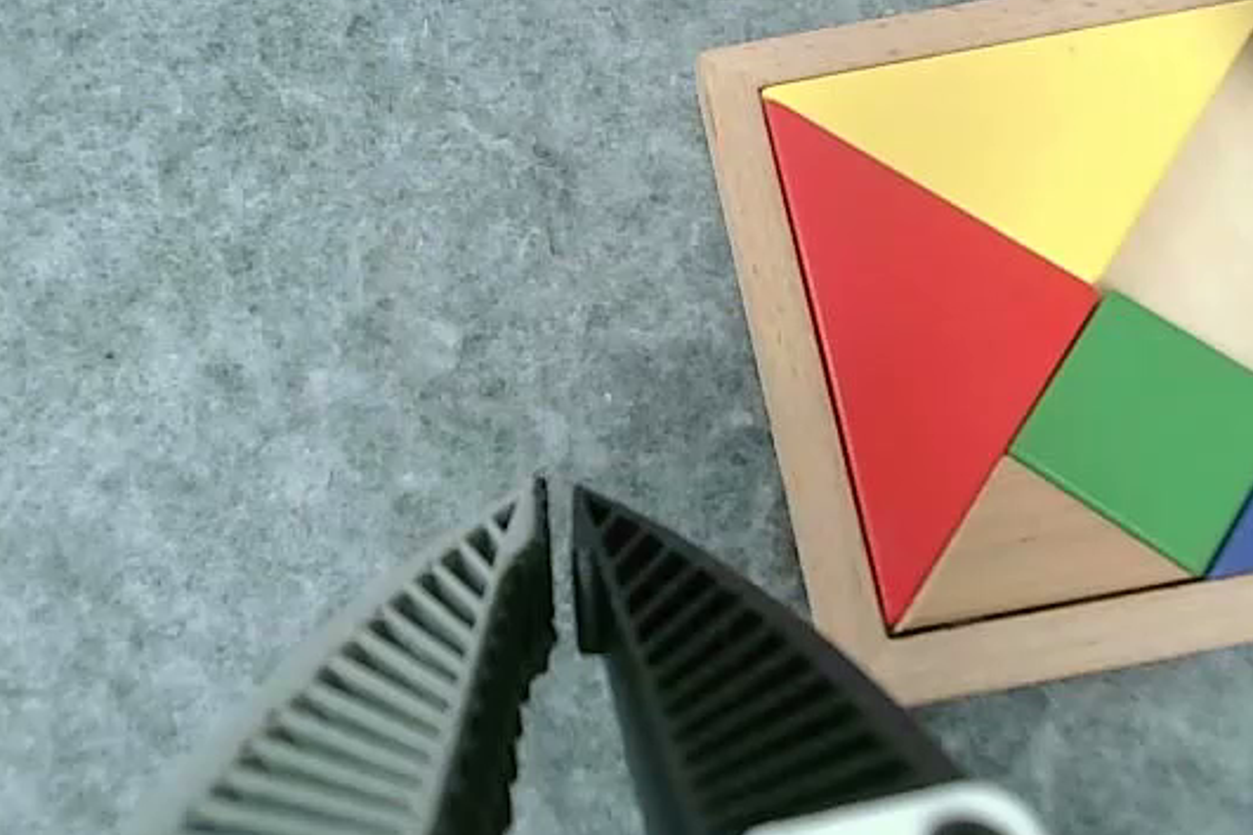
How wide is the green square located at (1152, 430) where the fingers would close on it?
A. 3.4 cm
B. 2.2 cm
A.
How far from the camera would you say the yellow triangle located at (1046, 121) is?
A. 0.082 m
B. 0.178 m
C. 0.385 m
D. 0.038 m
B.
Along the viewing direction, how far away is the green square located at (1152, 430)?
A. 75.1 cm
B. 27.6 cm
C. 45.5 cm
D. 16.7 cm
D.
